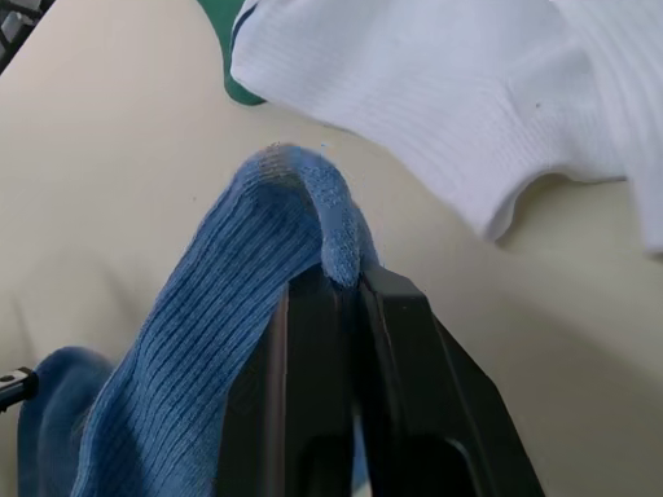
| estimated depth of the point at 391,92 | 18.8 centimetres |
| which farther the point at 449,104 or the point at 351,104 | The point at 351,104 |
| the point at 143,407 camera range | 12.8 centimetres |
| depth reading for the point at 288,233 | 10.9 centimetres |
| lens-to-point at 620,113 distance | 13.0 centimetres |
| lens-to-point at 482,3 distance | 17.0 centimetres |
